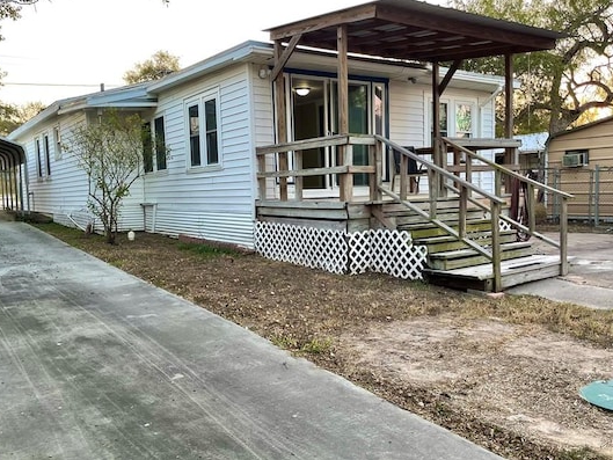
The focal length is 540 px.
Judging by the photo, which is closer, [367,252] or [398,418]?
[398,418]

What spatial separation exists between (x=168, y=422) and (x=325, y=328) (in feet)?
6.82

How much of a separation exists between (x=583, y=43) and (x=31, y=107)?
1760 inches

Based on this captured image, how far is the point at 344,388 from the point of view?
138 inches

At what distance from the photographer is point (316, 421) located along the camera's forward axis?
9.98 feet

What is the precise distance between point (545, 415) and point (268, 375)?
5.76 feet

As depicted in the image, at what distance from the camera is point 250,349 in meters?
4.33

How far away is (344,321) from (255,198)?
174 inches

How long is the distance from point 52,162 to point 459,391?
16.2 m

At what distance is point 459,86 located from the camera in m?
11.7

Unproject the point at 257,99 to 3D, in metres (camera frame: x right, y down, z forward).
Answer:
(-0.80, -2.16, 8.92)

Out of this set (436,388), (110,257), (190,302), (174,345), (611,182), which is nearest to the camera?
(436,388)

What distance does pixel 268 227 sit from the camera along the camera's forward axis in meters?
8.91

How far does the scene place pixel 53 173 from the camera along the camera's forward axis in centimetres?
1648

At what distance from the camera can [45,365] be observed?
398 cm

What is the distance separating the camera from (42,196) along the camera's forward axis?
18.3 m

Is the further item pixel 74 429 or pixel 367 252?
pixel 367 252

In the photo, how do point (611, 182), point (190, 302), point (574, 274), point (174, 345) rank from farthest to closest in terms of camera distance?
point (611, 182)
point (574, 274)
point (190, 302)
point (174, 345)

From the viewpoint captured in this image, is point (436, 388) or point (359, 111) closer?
point (436, 388)

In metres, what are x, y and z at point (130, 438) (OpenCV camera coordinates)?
(-0.93, 1.10, 2.84)

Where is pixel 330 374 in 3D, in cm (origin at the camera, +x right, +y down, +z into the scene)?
(17, 101, 376)

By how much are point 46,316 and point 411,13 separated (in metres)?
5.50

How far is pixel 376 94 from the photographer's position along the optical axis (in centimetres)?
1039
